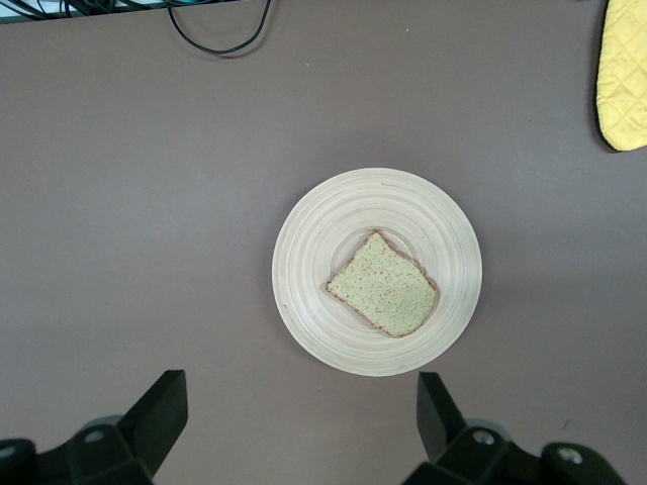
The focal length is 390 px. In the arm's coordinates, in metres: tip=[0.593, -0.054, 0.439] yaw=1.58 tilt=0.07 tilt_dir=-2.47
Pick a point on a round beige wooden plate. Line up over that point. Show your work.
Round beige wooden plate: pixel (417, 216)
Going straight down, the gripper lands at: (333, 279)
Error right in the picture: about 0.124 m
Error up in the picture: about 0.092 m
Picture right, in the arm's axes = (cos(yaw), sin(yaw)) = (cos(1.58), sin(1.58)) = (-0.009, 1.000)
Picture up, in the arm's axes = (-sin(yaw), cos(yaw)) = (-1.000, -0.009)
Move = error right * picture right + error up * picture up = 0.124 * (-0.009, 1.000) + 0.092 * (-1.000, -0.009) = (-0.093, 0.123) m
Goal = tip + move = (0.593, -0.054) + (-0.093, 0.123) = (0.500, 0.069) m
Distance to move = sqrt((-0.093)^2 + 0.123^2) = 0.154 m
Already lined up (within 0.02 m)? 0.154 >= 0.02, so no
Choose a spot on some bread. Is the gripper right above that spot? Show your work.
Bread: pixel (380, 282)
Going straight down, the gripper lands at: (333, 279)
Error right in the picture: about 0.070 m
Error up in the picture: about -0.004 m
Picture right, in the arm's axes = (cos(yaw), sin(yaw)) = (cos(1.58), sin(1.58)) = (-0.009, 1.000)
Picture up, in the arm's axes = (-sin(yaw), cos(yaw)) = (-1.000, -0.009)
Move = error right * picture right + error up * picture up = 0.070 * (-0.009, 1.000) + (-0.004) * (-1.000, -0.009) = (0.003, 0.070) m
Goal = tip + move = (0.593, -0.054) + (0.003, 0.070) = (0.596, 0.016) m
Distance to move = sqrt(0.003^2 + 0.070^2) = 0.070 m
Lined up (within 0.02 m)? 0.070 >= 0.02, so no
